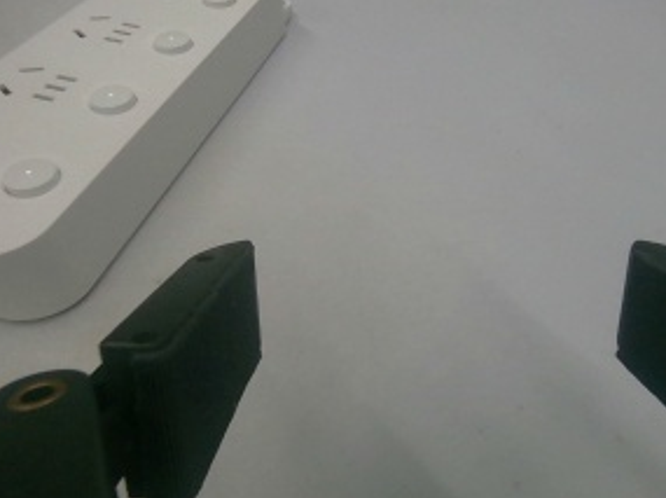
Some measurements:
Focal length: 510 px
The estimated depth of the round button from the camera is 6 inches.
